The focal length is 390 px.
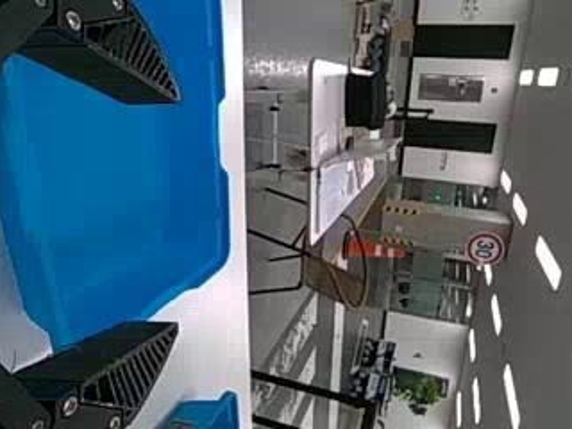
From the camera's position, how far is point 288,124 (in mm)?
2896

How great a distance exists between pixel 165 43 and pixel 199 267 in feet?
0.825

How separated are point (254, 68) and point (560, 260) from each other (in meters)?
4.413

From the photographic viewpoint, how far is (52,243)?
35.9 centimetres

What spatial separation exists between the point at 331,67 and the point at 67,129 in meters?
1.085

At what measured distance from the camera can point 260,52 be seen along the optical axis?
240.2 centimetres

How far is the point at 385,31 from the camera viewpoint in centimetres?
525.3

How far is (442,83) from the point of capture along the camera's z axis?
824.5cm

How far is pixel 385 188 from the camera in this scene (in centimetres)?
857.4

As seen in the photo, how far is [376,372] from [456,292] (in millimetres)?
2811

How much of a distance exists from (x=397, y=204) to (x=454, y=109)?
2516mm

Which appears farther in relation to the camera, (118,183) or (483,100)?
(483,100)

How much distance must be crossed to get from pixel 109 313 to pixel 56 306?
7.9 centimetres

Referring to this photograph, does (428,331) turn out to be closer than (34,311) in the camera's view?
No

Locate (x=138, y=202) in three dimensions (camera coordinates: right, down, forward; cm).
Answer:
(-16.4, -1.3, 45.1)

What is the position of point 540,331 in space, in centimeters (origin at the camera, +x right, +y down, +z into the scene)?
(338.4, 156.2, 482.8)

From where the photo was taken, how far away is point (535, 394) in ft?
15.372

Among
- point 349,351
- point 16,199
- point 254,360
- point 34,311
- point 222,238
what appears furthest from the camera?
point 349,351

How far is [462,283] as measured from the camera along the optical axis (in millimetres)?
9065

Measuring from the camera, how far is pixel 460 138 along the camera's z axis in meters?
8.464

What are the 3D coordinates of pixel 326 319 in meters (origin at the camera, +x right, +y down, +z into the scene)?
(0.511, 1.307, 4.807)

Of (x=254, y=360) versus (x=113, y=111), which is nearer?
(x=113, y=111)

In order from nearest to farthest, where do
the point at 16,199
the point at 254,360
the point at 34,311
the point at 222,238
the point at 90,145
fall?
the point at 16,199 → the point at 34,311 → the point at 90,145 → the point at 222,238 → the point at 254,360
